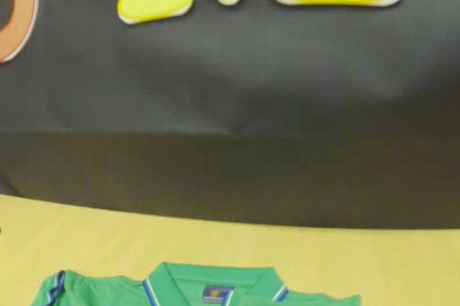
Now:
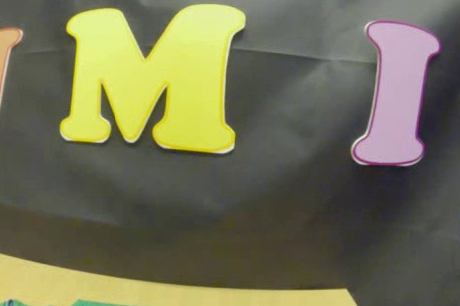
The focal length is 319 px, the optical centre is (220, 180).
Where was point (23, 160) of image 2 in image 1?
[73, 66]
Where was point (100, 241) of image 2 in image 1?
[197, 169]
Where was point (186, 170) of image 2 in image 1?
[327, 36]
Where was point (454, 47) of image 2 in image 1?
out of view
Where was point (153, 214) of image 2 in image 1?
[282, 114]
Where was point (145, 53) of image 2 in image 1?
out of view
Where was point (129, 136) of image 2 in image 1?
out of view
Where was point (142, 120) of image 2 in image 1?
out of view
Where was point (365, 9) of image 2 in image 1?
out of view
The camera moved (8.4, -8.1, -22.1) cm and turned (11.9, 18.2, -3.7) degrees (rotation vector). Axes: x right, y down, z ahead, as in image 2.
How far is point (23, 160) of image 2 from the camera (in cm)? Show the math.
In image 1: (73, 66)
Lens distortion: too large to triangulate
Estimated depth ≈ 57.6 cm
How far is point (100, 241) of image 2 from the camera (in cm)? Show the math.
In image 1: (197, 169)
Lens distortion: too large to triangulate
Estimated depth ≈ 62.2 cm
